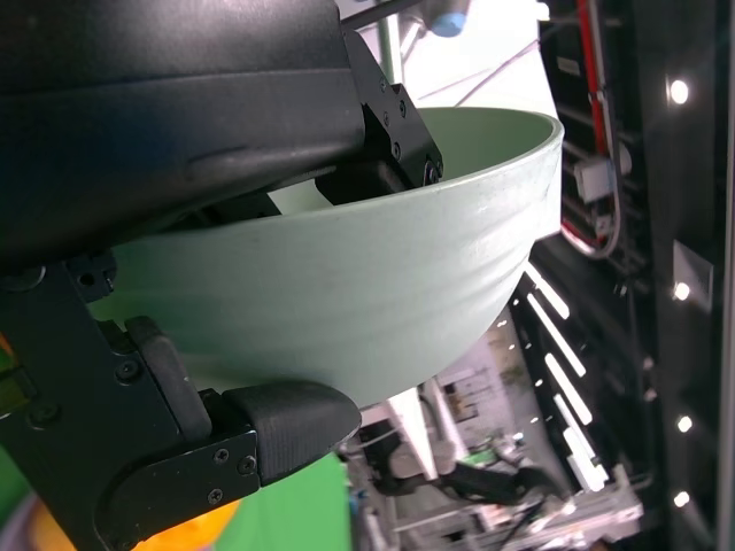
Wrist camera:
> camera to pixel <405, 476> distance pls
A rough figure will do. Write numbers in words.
Six feet
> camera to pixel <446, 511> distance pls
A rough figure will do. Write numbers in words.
Nine feet
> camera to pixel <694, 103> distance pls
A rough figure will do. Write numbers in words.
Ten feet
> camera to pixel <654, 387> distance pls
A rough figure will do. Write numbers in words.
Sixteen feet
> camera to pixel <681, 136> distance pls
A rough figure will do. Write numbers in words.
Eleven feet
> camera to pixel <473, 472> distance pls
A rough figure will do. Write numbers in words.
Seven feet
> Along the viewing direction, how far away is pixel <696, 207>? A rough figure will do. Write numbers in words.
Eleven feet
